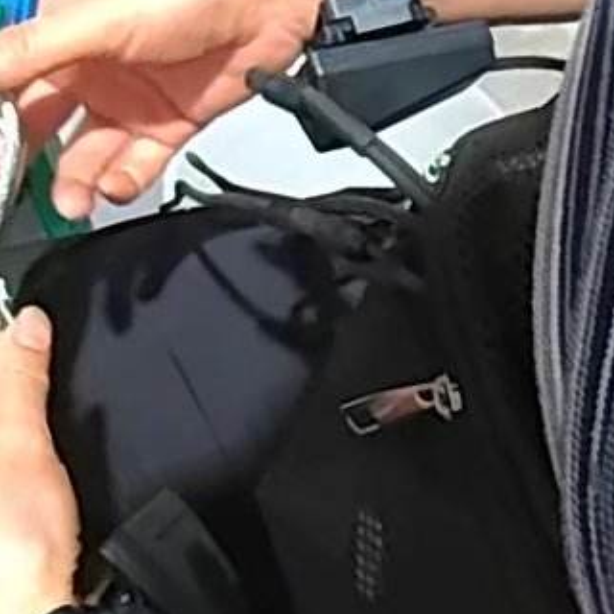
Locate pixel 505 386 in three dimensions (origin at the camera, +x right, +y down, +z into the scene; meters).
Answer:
(0.049, 0.020, 0.272)

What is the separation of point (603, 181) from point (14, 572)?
0.198 metres

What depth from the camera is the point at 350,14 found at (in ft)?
1.200

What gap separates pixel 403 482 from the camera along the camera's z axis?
0.999 ft

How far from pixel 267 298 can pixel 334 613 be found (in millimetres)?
218

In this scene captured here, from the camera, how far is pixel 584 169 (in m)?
0.250

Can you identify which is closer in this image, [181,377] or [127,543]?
[127,543]

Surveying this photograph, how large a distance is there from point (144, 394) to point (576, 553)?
14.33 inches

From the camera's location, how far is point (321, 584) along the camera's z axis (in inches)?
13.21

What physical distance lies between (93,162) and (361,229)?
14.6 centimetres

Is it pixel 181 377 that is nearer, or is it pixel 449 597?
pixel 449 597

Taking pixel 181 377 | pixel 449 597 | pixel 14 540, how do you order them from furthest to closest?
pixel 181 377
pixel 14 540
pixel 449 597

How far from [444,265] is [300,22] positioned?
143mm

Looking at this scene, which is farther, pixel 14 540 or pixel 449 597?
pixel 14 540

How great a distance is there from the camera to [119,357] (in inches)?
22.09

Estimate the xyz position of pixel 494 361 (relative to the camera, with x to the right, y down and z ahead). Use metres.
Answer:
(0.047, 0.014, 0.276)

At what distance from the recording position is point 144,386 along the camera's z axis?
54.4 cm

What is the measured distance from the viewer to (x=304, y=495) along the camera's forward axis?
344mm

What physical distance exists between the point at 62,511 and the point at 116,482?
0.690 ft

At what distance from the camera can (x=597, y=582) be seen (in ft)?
0.621

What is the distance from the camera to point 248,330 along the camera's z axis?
52.0 cm

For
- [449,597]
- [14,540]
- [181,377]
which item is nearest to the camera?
[449,597]

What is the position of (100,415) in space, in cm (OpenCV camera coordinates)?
(-10.4, 5.4, 56.2)
